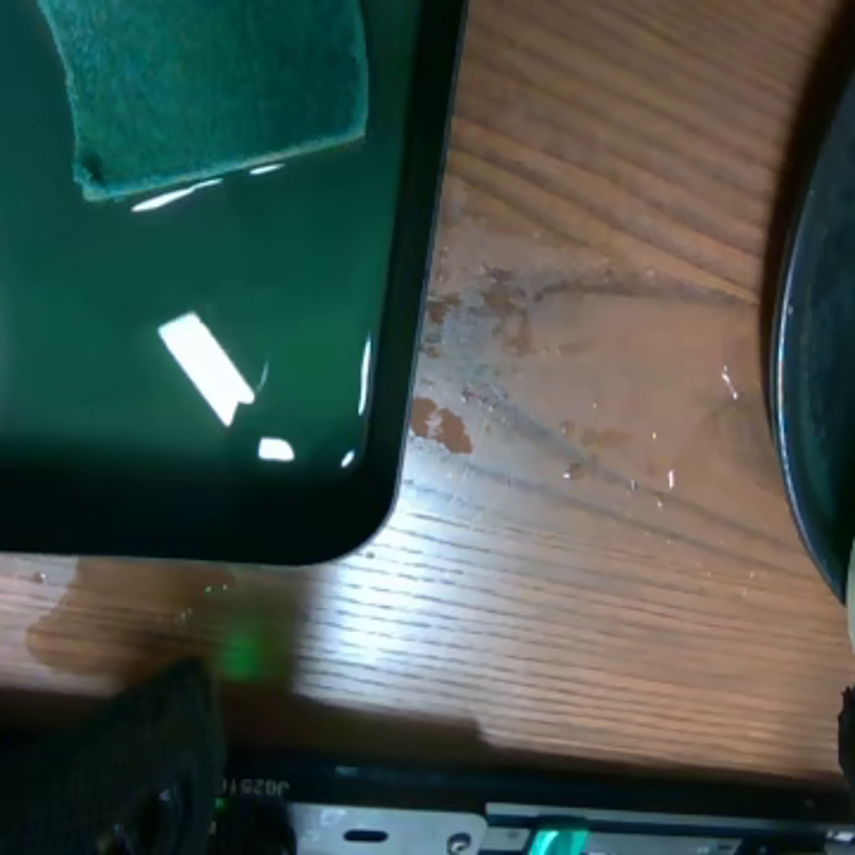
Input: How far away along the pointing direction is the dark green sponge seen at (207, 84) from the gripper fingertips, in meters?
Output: 0.109 m
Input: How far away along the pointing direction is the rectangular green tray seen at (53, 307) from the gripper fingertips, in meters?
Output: 0.123 m
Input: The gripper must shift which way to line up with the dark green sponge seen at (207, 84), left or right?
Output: left
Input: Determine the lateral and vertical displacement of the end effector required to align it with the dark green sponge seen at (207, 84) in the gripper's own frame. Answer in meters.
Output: 0.069 m to the left; 0.066 m up
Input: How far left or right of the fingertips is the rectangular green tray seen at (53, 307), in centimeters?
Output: 12.5 cm to the left
